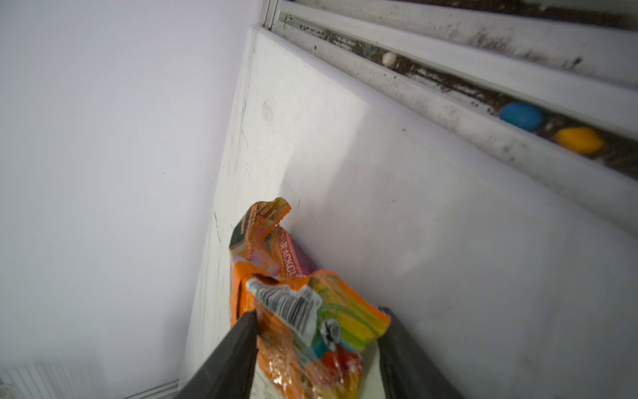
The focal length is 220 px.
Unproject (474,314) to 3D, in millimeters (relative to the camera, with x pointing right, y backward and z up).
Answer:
(50, -70, -36)

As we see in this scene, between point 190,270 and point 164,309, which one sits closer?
point 190,270

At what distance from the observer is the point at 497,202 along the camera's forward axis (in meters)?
0.067

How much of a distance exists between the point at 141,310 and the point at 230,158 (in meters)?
0.490

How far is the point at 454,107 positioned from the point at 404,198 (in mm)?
41

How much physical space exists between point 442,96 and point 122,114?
38.7cm

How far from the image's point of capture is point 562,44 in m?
0.077

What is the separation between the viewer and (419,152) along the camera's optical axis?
8.8 centimetres

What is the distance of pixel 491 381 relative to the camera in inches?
2.60

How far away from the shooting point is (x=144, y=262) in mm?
464

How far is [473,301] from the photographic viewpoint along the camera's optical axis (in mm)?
71

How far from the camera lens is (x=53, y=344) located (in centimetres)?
49.5

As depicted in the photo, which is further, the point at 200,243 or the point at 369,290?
the point at 200,243

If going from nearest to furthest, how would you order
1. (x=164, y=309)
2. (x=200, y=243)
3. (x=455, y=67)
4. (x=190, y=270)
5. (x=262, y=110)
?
(x=455, y=67) → (x=262, y=110) → (x=200, y=243) → (x=190, y=270) → (x=164, y=309)

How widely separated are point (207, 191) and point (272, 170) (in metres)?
0.284

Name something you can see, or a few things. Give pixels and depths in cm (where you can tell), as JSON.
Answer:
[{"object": "frame rail", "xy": [532, 157]}, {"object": "crinkled foil", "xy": [303, 311], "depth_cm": 8.3}]

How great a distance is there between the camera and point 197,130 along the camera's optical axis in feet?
1.176

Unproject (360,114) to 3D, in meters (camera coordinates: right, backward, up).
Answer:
(0.023, -0.116, 0.038)
